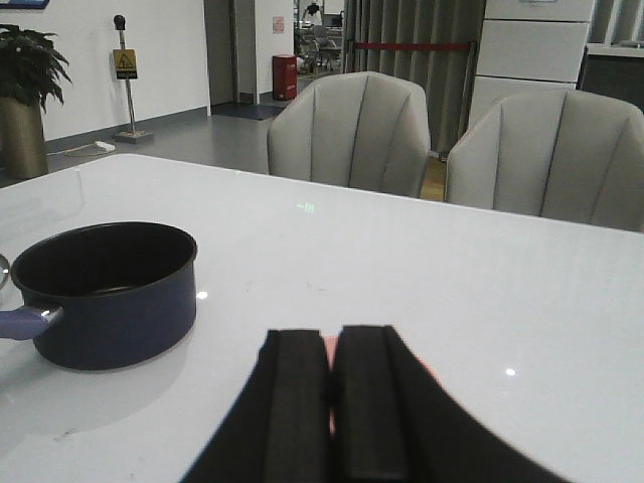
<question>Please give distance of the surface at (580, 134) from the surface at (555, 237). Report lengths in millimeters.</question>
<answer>555 millimeters</answer>
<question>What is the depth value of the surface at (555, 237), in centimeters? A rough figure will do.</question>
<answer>79 centimeters</answer>
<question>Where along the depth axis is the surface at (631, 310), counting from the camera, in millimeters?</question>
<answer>596 millimeters</answer>
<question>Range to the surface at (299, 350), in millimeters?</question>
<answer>105 millimeters</answer>
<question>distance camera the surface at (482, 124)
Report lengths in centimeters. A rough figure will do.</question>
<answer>125 centimeters</answer>
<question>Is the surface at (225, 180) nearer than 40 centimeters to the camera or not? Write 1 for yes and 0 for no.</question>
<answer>0</answer>
